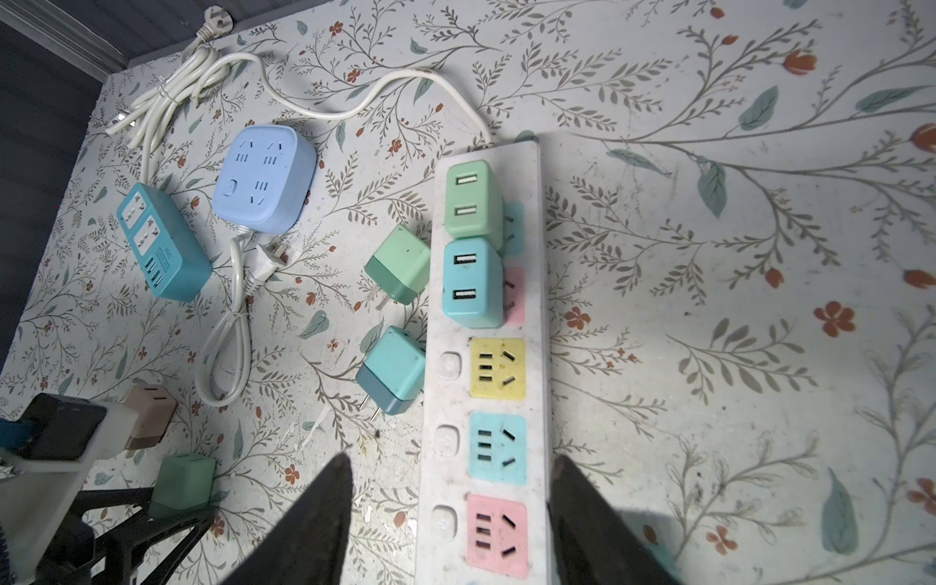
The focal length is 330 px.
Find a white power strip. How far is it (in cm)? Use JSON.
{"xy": [482, 539], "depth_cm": 18.3}
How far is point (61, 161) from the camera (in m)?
0.544
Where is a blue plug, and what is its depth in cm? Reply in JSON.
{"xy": [473, 271], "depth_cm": 17.1}
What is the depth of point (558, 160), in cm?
24.6
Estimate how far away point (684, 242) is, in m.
0.206
